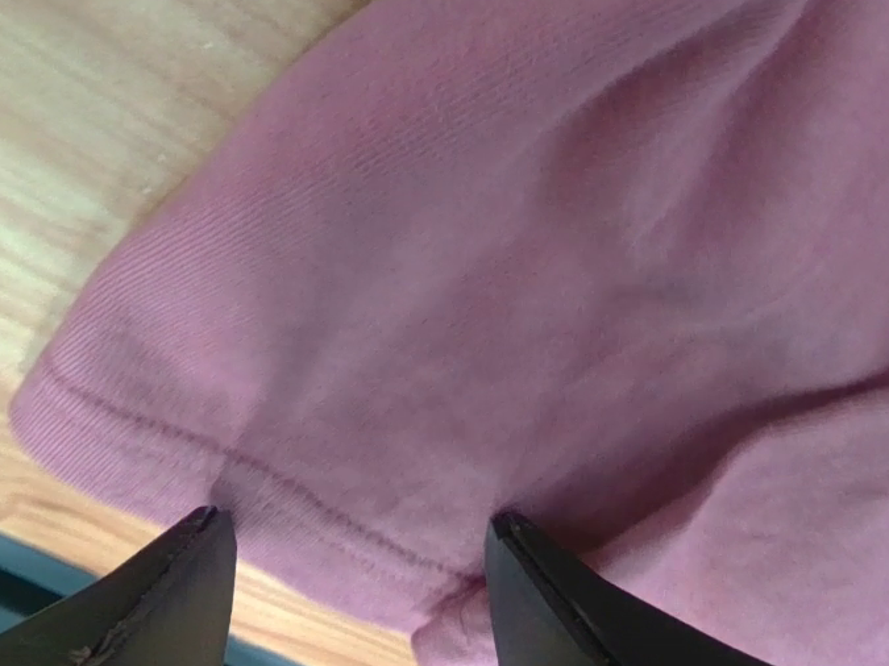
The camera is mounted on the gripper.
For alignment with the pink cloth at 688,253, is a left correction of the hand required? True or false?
False.
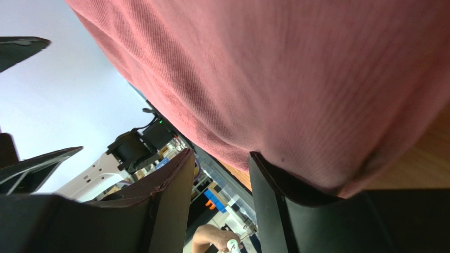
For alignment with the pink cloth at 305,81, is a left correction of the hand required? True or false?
False.
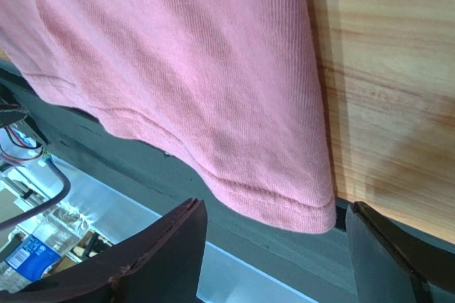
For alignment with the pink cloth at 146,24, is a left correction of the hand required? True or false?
True.
